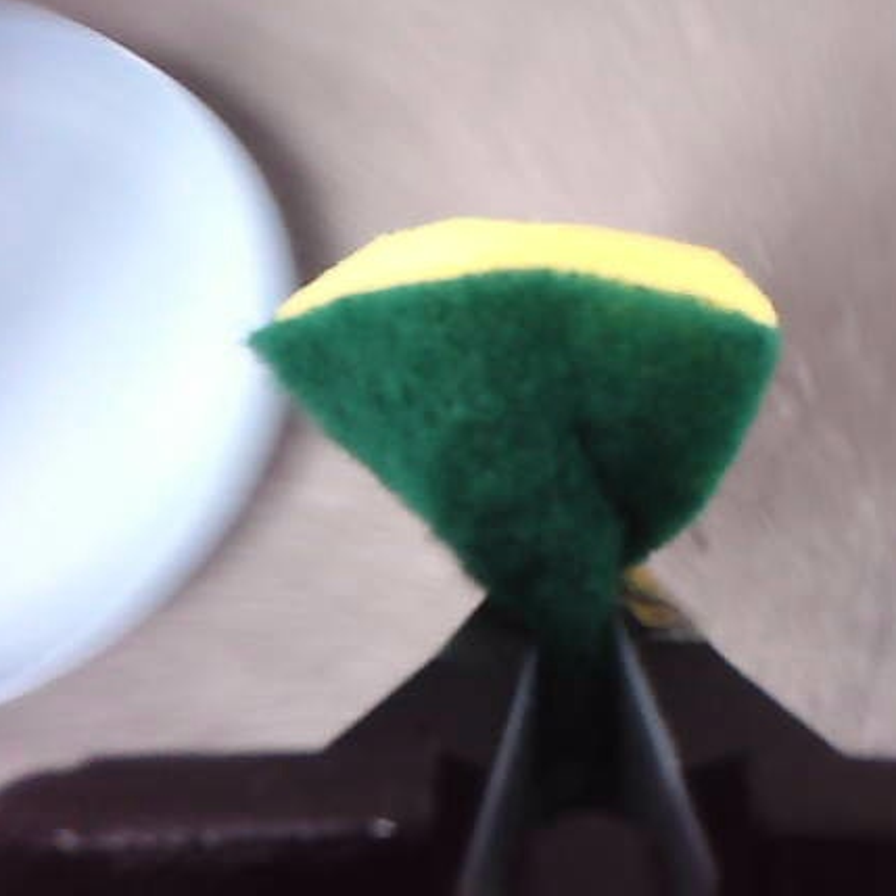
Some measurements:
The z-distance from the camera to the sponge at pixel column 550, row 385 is 9.7 cm.
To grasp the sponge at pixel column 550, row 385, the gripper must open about 4.6 cm.
